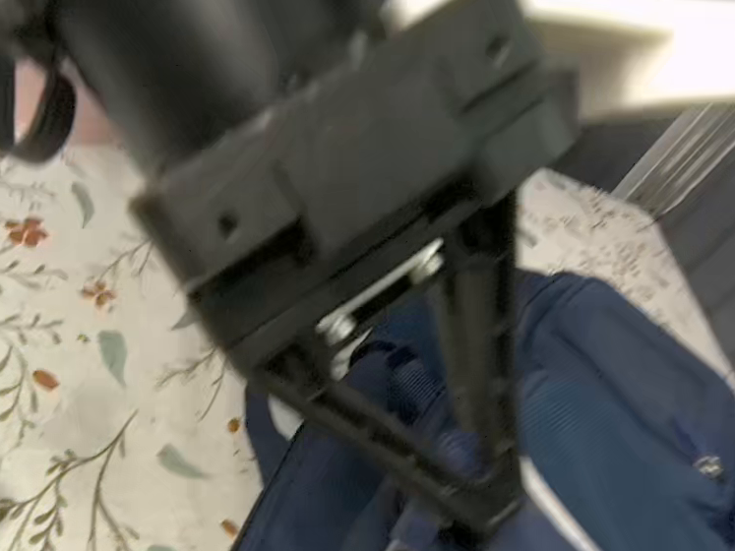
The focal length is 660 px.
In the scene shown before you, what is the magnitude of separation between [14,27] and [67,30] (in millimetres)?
15

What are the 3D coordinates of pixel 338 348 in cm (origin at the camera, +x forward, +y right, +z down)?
(12.7, -0.5, 1.4)

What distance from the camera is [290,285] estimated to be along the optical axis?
0.381 feet

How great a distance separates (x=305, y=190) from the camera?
96 millimetres

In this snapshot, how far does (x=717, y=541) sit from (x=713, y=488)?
4.1cm

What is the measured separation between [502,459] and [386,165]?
0.269ft

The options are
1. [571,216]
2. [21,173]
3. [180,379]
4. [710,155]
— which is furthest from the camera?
[710,155]

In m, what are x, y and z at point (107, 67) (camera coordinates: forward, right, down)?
(0.118, -0.044, -0.032)

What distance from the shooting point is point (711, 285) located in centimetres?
69.9

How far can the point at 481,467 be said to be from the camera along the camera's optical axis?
0.152 meters

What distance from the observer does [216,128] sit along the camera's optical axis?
0.114 meters

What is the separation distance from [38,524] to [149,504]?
42mm

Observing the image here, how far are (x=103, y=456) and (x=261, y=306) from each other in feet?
0.664

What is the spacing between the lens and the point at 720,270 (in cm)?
69.5

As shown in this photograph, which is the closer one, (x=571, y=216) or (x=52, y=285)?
(x=52, y=285)

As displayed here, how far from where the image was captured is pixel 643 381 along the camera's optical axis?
1.130 feet

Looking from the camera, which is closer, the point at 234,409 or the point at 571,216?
the point at 234,409

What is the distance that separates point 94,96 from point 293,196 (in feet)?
0.171

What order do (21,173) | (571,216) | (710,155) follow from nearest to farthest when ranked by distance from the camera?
(21,173) → (571,216) → (710,155)

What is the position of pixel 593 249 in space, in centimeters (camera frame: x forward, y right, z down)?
(61.9, 21.2, -2.0)

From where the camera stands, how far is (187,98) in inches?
4.48

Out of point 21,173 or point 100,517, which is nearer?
point 100,517

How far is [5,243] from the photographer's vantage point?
32.7cm
